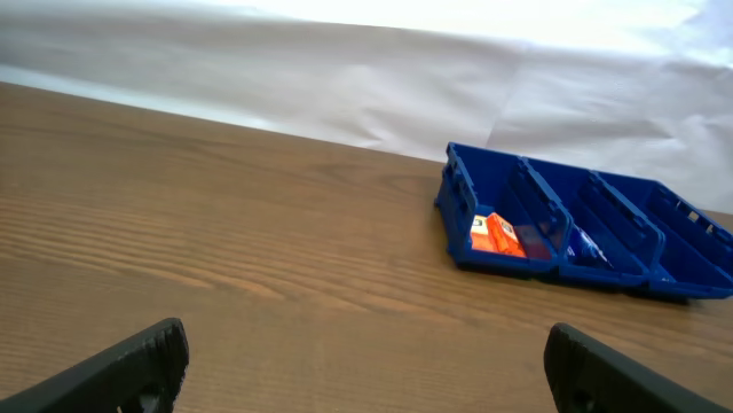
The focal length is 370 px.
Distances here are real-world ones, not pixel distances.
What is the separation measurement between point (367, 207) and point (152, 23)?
0.41 m

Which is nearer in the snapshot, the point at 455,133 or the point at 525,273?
the point at 525,273

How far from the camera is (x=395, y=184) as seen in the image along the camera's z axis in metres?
0.54

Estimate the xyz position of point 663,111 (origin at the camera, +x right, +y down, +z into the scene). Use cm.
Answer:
(46.9, -14.7, 56.4)

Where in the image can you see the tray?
[659,275]

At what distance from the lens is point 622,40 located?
1.674 ft

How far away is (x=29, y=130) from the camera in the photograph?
48.1cm

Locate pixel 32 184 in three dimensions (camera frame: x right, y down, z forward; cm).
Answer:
(-34.6, -2.5, 39.1)

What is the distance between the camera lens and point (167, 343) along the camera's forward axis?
9.2 centimetres

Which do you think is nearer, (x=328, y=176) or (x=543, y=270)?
(x=543, y=270)

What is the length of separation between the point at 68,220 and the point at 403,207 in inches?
14.39

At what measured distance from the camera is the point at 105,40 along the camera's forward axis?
54.9 centimetres

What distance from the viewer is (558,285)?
0.41m

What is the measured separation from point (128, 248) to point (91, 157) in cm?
19.3

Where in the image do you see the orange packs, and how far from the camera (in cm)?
(498, 234), 40.7 cm

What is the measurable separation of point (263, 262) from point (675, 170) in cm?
68.9

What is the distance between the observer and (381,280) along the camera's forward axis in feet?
1.19

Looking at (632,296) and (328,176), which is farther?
(328,176)

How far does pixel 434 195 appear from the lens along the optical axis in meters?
0.53
